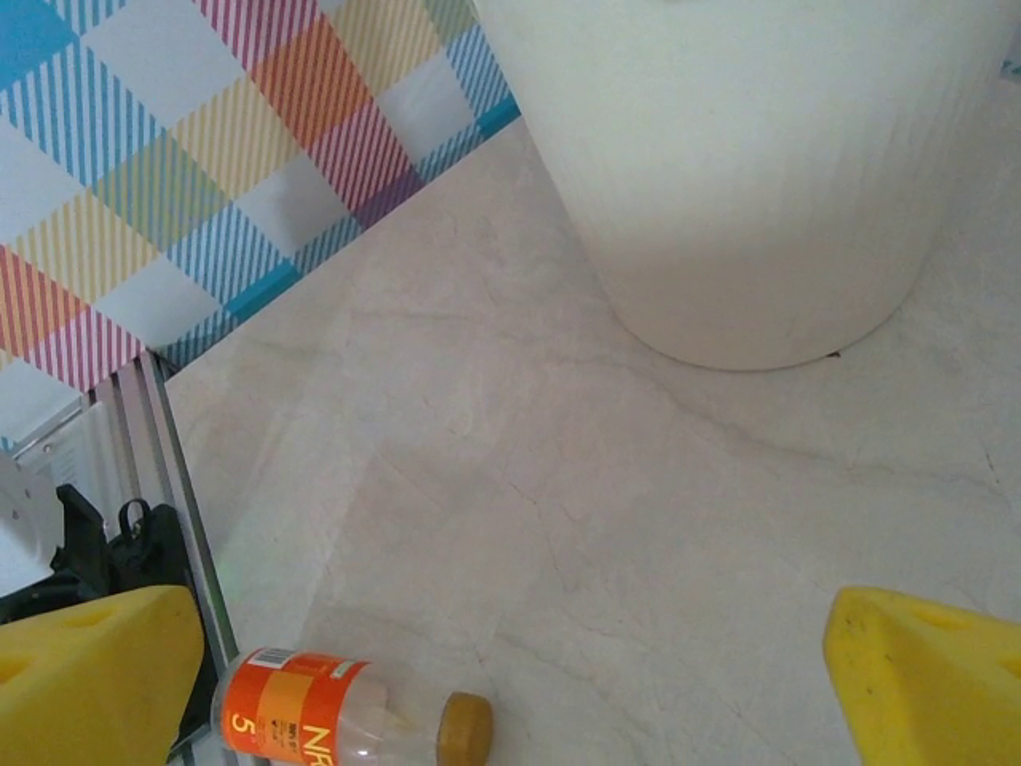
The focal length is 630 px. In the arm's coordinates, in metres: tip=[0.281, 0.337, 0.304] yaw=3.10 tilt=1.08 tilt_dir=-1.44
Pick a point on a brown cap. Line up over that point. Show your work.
Brown cap: pixel (466, 726)
Where the gripper would land: (688, 752)
Gap right in the image ≈ -0.108 m
Gap up in the image ≈ 0.013 m
Image right, in the arm's axes = (cos(yaw), sin(yaw)) = (cos(3.10), sin(3.10)) = (-0.999, 0.042)
Image up, in the arm's axes = (-sin(yaw), cos(yaw)) = (-0.042, -0.999)
Move = gap right × image right + gap up × image up = -0.108 × (-0.999, 0.042) + 0.013 × (-0.042, -0.999) = (0.107, -0.018) m
Goal = tip + move = (0.281, 0.337) + (0.107, -0.018) = (0.388, 0.319) m
Distance to move = √(0.107² + (-0.018)²) = 0.109 m
Lined up to begin with (within 0.02 m)? 0.109 ≥ 0.02, so no
